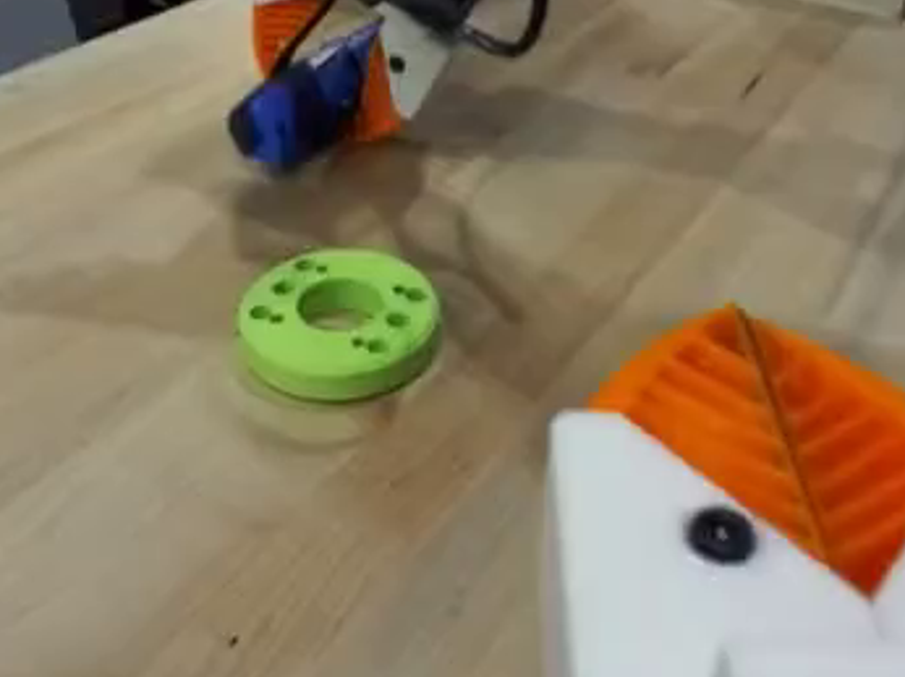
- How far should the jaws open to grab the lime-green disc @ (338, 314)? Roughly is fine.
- 9cm
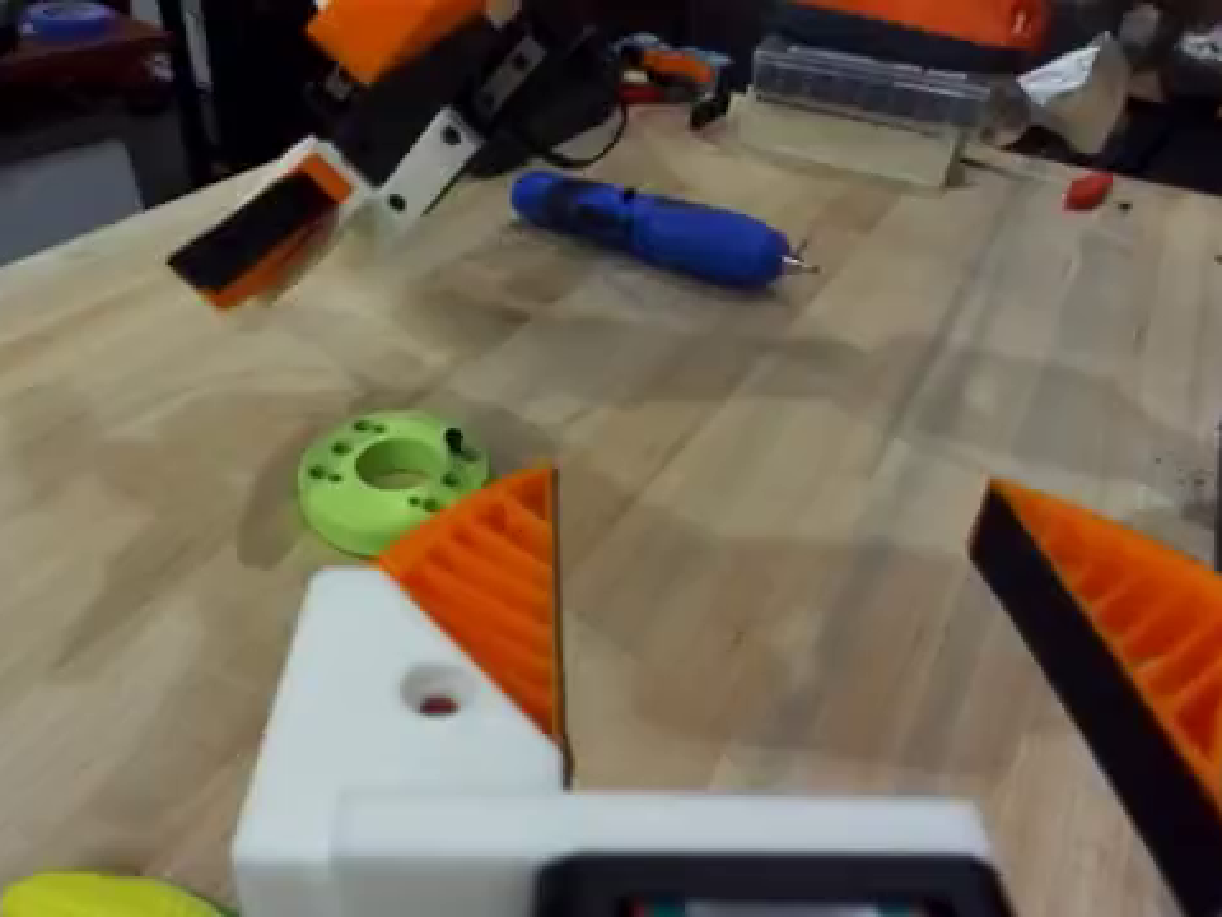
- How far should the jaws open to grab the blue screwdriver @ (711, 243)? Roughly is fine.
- 4cm
